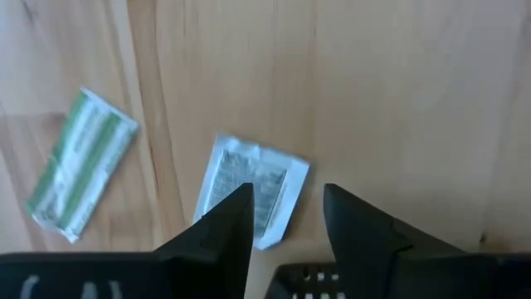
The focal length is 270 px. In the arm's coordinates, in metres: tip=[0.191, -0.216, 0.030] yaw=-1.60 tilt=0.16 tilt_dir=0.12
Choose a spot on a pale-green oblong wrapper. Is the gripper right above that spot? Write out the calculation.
Pale-green oblong wrapper: at (80, 163)
Going straight down, the gripper lands at: (288, 176)
Gap right in the picture ≈ -0.116 m
Gap up in the picture ≈ 0.006 m
Picture right, in the arm's axes = (cos(yaw), sin(yaw)) = (cos(-1.60), sin(-1.60)) = (-0.029, -1.000)
Picture up, in the arm's axes = (-sin(yaw), cos(yaw)) = (1.000, -0.029)
Move = gap right × picture right + gap up × picture up = -0.116 × (-0.029, -1.000) + 0.006 × (1.000, -0.029) = (0.009, 0.116) m
Target = tip + move = (0.191, -0.216) + (0.009, 0.116) = (0.200, -0.100) m
Length of the move = √(0.009² + 0.116²) = 0.116 m
Lined up (within 0.02 m)? 0.116 ≥ 0.02, so no
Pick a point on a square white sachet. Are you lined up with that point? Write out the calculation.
Square white sachet: at (267, 187)
Going straight down, the gripper lands at: (288, 176)
Gap right in the picture ≈ -0.011 m
Gap up in the picture ≈ -0.007 m
Picture right, in the arm's axes = (cos(yaw), sin(yaw)) = (cos(-1.60), sin(-1.60)) = (-0.029, -1.000)
Picture up, in the arm's axes = (-sin(yaw), cos(yaw)) = (1.000, -0.029)
Move = gap right × picture right + gap up × picture up = -0.011 × (-0.029, -1.000) + (-0.007) × (1.000, -0.029) = (-0.007, 0.011) m
Target = tip + move = (0.191, -0.216) + (-0.007, 0.011) = (0.184, -0.205) m
Length of the move = √((-0.007)² + 0.011²) = 0.013 m
Lined up (within 0.02 m)? 0.013 < 0.02, so yes
